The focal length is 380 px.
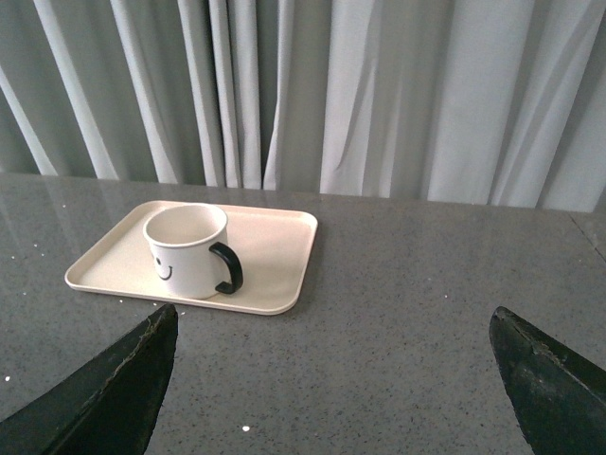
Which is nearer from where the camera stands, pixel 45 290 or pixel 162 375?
pixel 162 375

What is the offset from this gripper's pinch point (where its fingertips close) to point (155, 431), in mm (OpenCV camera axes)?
(-134, 147, 218)

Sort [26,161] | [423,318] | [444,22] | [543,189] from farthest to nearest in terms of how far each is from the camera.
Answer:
[26,161], [543,189], [444,22], [423,318]

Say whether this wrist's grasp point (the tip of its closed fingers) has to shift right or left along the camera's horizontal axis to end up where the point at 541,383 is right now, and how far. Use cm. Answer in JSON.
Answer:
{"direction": "right", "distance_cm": 4.4}

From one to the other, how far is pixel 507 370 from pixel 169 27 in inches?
26.92

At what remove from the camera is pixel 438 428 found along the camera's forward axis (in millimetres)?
318

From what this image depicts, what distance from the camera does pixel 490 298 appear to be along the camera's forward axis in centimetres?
45.4

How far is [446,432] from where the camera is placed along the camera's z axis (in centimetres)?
31.4

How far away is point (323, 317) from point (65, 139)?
0.675 metres

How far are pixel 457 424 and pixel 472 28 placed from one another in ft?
1.573

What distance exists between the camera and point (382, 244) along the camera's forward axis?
0.557 metres

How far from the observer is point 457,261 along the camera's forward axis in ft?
1.702

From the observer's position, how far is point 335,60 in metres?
0.547

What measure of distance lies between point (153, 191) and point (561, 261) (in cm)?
67.7

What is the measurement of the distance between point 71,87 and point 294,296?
560mm

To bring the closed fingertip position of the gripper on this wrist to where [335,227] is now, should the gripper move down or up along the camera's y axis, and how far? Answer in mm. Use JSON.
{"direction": "up", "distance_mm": 31}

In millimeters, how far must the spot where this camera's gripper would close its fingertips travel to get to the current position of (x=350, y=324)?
333

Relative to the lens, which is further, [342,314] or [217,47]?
[217,47]

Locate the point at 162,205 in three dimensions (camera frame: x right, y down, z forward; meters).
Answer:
(-0.244, -0.047, 0.651)

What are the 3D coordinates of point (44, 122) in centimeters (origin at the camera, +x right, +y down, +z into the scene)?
(-50.9, -21.5, 73.5)

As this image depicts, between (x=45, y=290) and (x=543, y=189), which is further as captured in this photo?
(x=543, y=189)

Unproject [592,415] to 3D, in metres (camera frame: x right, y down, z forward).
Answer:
(0.053, 0.034, 0.069)

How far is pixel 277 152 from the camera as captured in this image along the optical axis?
2.196 feet

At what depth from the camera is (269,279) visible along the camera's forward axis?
48.7 cm

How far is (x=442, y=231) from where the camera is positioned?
1.918ft

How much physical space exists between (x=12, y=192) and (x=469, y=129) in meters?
0.823

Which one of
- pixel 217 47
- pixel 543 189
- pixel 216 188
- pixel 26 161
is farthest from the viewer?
pixel 26 161
